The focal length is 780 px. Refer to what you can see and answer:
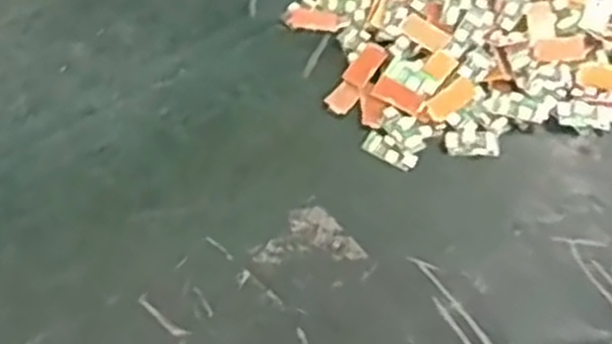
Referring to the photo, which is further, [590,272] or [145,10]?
[145,10]

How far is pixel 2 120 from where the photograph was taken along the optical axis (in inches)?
18.54

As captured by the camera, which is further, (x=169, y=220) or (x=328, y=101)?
(x=328, y=101)

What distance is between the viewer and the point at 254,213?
1.531 feet

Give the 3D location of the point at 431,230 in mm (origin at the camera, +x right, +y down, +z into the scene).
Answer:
(69, 32, 475)

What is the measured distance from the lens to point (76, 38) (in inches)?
19.75

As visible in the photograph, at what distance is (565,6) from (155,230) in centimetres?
29.6

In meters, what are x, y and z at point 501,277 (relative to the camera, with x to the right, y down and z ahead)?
(0.104, 0.057, 0.467)

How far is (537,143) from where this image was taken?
0.508m

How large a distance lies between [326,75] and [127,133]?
0.441ft

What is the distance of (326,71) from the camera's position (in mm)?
517

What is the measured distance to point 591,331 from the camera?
1.490 feet

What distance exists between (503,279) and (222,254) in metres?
0.155

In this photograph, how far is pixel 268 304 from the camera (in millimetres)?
442

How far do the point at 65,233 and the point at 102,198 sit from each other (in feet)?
0.102

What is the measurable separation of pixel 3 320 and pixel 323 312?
0.176m

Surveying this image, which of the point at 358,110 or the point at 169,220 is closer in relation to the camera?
the point at 169,220

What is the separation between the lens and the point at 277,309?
1.449 ft

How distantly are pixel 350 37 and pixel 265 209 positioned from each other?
13.7 cm

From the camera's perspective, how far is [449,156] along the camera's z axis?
0.499m

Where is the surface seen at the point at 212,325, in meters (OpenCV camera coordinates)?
(-0.052, 0.083, 0.431)
